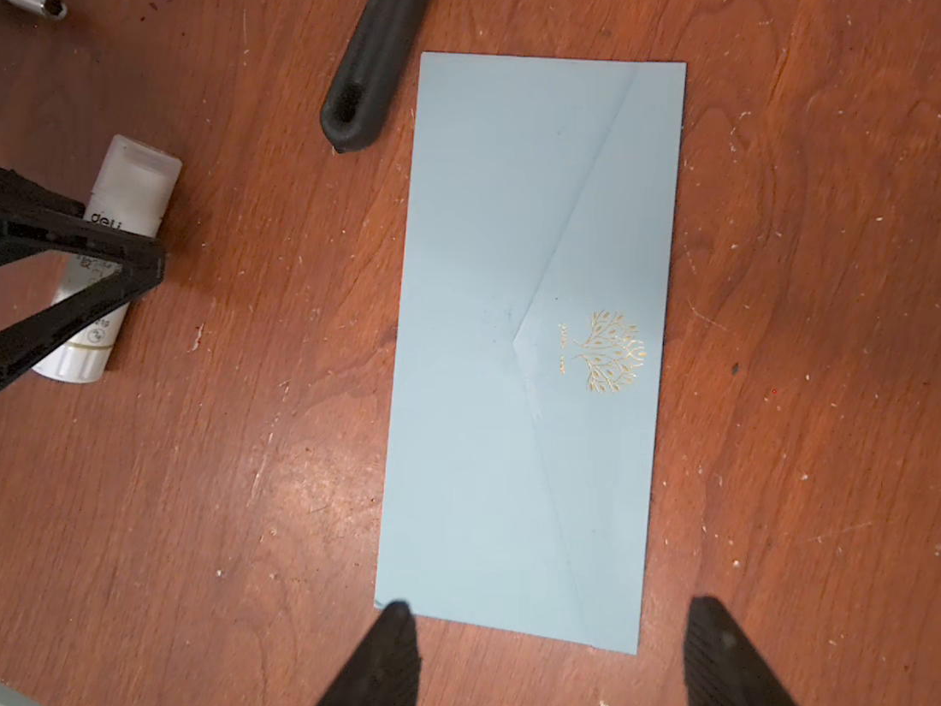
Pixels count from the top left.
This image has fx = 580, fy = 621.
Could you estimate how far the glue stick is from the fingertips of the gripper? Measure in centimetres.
about 24.9 centimetres

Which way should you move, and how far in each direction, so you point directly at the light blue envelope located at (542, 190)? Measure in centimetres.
0.1 centimetres left, then 1.9 centimetres up

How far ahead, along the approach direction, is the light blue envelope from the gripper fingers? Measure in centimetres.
about 17.2 centimetres

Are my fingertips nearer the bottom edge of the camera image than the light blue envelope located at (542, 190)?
yes

